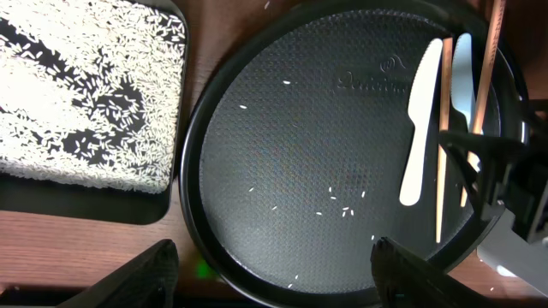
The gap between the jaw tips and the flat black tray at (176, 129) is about 191 millimetres.
